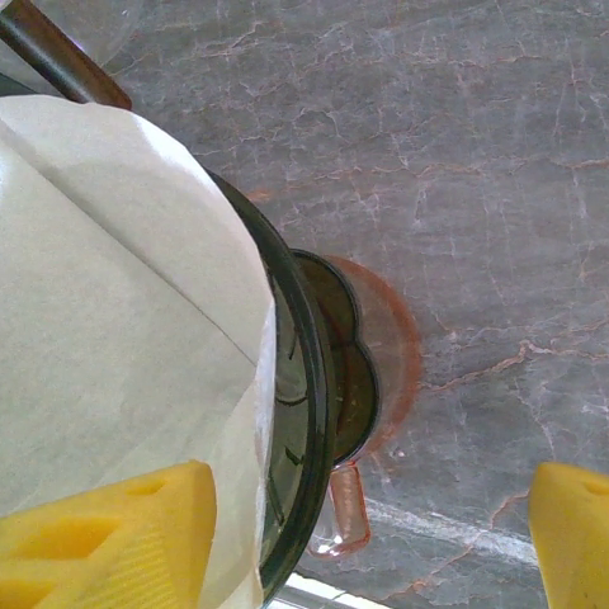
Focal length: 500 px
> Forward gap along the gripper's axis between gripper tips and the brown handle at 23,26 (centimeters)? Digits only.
17.0
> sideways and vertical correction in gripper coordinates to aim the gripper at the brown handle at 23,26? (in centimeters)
left: 14.8, then up: 8.6
